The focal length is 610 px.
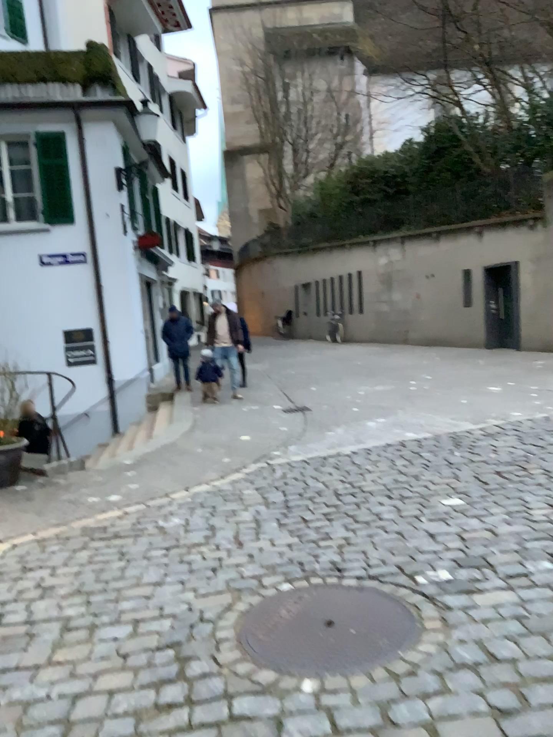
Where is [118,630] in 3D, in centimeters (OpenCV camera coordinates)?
(-67, 116, 261)

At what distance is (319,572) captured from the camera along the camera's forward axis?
3.00m

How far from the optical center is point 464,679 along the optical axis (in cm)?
203

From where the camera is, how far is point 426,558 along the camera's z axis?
3.09 m

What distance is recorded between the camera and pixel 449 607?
100 inches

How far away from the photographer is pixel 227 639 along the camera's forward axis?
242 centimetres

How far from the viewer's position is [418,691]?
198 centimetres

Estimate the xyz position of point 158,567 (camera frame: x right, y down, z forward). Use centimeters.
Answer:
(-63, 111, 326)

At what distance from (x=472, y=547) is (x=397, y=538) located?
0.42 meters

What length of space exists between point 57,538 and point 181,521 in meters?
0.79

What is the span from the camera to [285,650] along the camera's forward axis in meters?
2.30

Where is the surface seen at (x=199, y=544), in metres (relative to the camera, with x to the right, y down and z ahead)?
(-0.45, 1.08, 3.58)

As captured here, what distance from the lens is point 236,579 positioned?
3.00 meters

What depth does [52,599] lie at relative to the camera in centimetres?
302
